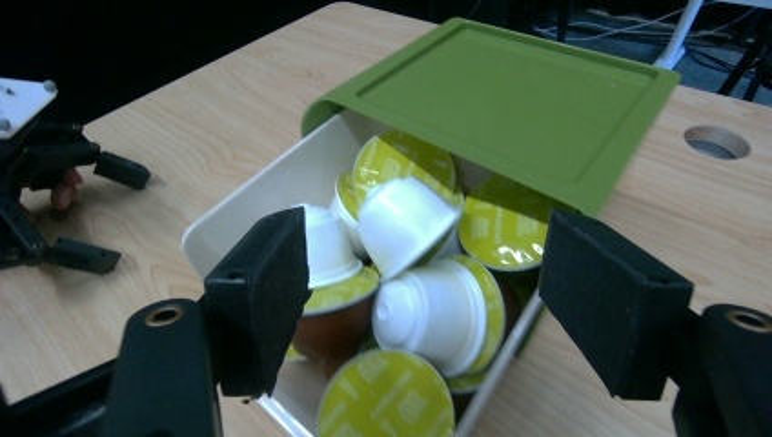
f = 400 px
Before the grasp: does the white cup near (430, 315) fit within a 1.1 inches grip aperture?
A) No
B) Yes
A
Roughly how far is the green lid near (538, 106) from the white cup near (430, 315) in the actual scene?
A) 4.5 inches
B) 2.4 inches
A
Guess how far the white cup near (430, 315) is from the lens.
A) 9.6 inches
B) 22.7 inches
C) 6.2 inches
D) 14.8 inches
C
